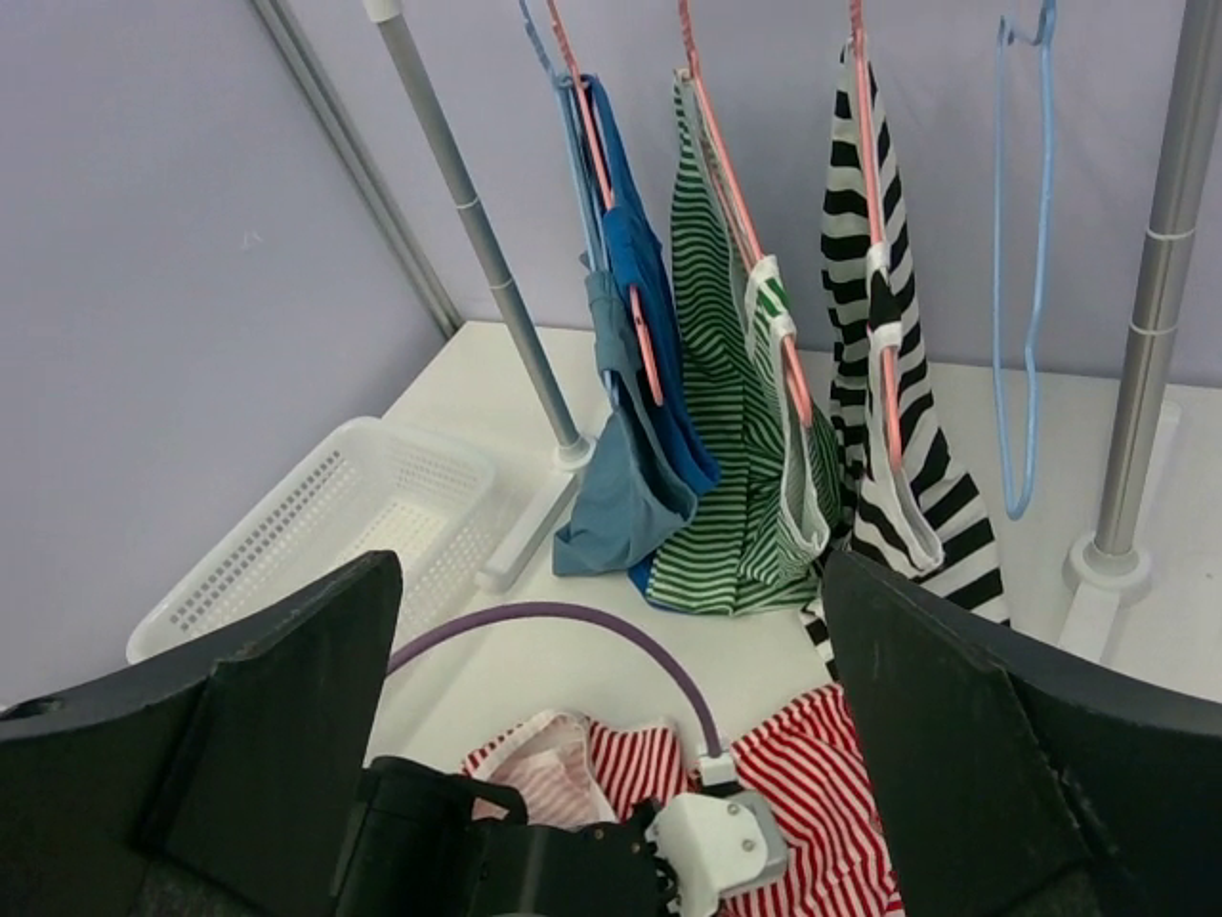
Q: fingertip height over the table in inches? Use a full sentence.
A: To bring its tips level with the table, the hand must descend 18.3 inches.
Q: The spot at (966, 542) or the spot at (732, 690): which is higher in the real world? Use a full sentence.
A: The one that's higher is the spot at (966, 542).
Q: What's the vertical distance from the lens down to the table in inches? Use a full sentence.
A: The lens's height over the table is 22.8 inches.
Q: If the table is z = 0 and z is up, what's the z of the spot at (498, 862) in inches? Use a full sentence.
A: Relative to the table, the height of the spot at (498, 862) is 9.9 inches.
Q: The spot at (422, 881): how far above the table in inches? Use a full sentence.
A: Measured up from the table, the spot at (422, 881) is at 9.8 inches.
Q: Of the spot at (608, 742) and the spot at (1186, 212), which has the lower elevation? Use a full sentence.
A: Of the spot at (608, 742) and the spot at (1186, 212), the spot at (608, 742) is lower.
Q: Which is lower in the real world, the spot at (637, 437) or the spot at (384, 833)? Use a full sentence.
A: Of the spot at (637, 437) and the spot at (384, 833), the spot at (637, 437) is lower.
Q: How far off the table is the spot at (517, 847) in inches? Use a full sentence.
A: Measured up from the table, the spot at (517, 847) is at 10.1 inches.
